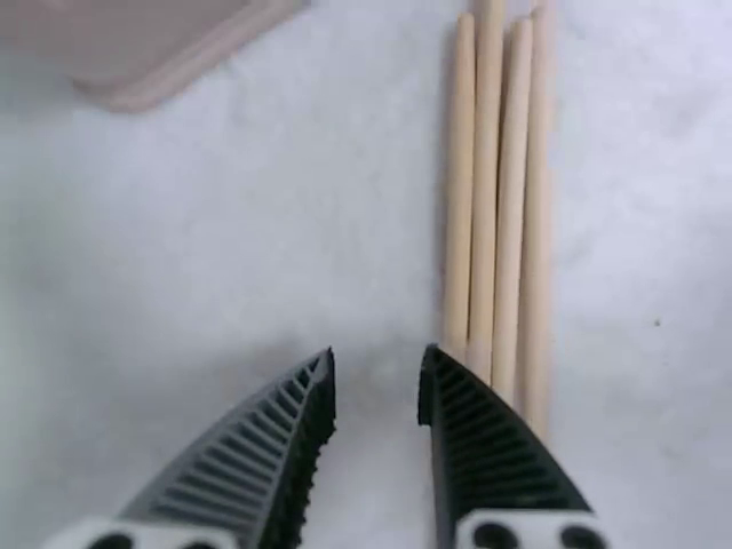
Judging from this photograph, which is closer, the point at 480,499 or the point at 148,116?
the point at 480,499

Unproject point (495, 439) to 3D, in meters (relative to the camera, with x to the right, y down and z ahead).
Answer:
(0.024, 0.031, 0.097)

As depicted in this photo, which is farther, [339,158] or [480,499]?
[339,158]

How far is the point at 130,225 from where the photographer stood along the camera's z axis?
14.6 cm

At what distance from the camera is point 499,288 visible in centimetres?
13.5

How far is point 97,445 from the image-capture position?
159mm

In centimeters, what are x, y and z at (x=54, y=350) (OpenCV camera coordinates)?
(-9.4, 2.2, 15.6)

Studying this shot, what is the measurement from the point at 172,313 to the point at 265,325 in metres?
0.03

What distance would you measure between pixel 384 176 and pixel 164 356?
0.270 ft

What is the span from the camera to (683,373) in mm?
139

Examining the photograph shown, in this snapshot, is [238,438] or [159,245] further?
[159,245]

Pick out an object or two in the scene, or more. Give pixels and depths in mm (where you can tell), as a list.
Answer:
- basket (161,47)
- loose chopsticks (498,195): 134 mm

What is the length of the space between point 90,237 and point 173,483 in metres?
0.09

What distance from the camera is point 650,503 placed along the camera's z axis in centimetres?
14.4

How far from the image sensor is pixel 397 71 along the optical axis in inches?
5.19

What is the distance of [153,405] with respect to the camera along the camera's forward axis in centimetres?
15.4

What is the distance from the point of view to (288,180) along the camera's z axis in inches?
5.38

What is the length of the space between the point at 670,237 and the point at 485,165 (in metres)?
0.05
